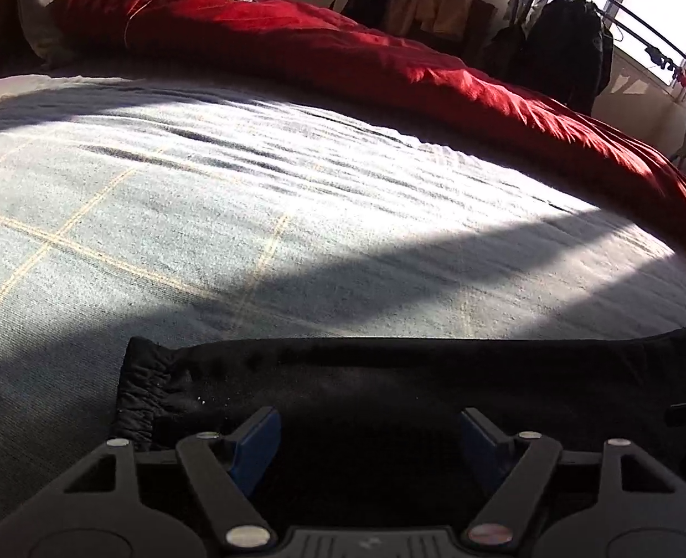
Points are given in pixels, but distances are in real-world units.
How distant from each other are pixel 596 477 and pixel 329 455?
12.4cm

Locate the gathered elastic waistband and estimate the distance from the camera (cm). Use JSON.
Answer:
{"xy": [137, 387], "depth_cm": 15.6}

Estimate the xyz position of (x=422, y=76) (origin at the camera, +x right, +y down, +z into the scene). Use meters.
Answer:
(0.140, -0.377, 0.690)

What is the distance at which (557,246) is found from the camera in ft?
1.550

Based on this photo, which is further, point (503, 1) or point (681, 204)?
point (503, 1)

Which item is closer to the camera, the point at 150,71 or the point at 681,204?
the point at 150,71

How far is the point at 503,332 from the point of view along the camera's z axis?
0.305 meters

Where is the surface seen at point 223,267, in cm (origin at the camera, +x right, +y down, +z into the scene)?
(-8.2, -0.9, 27.6)

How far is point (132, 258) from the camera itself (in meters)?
0.259

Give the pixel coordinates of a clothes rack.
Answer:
[641,22]

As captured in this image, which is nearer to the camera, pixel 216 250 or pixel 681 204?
pixel 216 250

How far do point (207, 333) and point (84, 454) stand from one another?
10.0 centimetres

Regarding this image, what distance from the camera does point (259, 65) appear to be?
0.670 meters

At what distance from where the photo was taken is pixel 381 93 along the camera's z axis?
686 millimetres

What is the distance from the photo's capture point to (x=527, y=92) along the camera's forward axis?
3.350 feet

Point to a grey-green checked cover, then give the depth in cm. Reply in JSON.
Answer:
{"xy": [207, 209], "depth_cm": 32.2}

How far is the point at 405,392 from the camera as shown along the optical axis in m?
0.215

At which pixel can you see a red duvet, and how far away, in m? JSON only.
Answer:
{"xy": [374, 71], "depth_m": 0.676}

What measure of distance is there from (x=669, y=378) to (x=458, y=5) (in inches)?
69.15

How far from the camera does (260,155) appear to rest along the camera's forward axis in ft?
1.400

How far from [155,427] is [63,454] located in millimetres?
61
